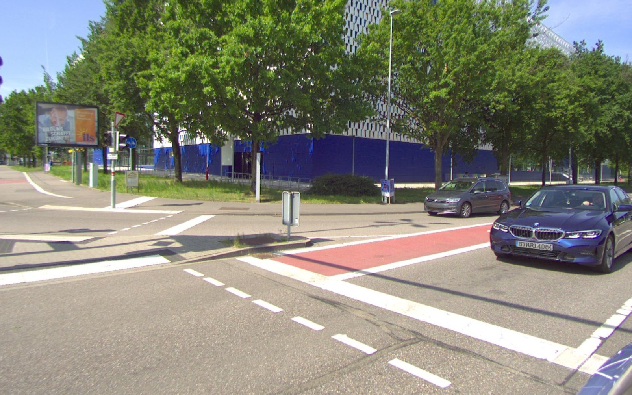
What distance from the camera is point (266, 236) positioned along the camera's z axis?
9.07m

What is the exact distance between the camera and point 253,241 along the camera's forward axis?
836cm

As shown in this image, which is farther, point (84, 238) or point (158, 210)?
point (158, 210)

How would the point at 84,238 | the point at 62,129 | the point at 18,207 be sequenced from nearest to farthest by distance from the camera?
1. the point at 84,238
2. the point at 18,207
3. the point at 62,129

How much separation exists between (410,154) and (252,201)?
108 feet

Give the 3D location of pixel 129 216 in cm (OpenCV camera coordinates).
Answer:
(-651, 65, 1336)

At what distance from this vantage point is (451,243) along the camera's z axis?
31.0 ft

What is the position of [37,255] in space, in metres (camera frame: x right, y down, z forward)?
(-4.96, 0.99, 6.74)

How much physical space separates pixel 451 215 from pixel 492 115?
60.4ft

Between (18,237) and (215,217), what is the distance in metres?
6.48

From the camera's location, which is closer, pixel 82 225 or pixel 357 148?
pixel 82 225

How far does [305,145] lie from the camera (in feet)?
125

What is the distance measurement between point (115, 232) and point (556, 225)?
952 cm

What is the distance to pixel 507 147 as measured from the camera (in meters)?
33.1

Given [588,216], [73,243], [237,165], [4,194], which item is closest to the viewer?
[588,216]

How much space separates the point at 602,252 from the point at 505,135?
29.3 meters

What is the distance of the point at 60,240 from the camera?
26.8 feet

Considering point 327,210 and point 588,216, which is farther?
point 327,210

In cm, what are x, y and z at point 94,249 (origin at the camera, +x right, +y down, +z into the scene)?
(-424, 97, 730)

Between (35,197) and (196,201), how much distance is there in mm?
7441

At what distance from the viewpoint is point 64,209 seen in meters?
15.1

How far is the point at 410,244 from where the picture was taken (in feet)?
29.7

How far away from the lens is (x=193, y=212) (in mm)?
15323
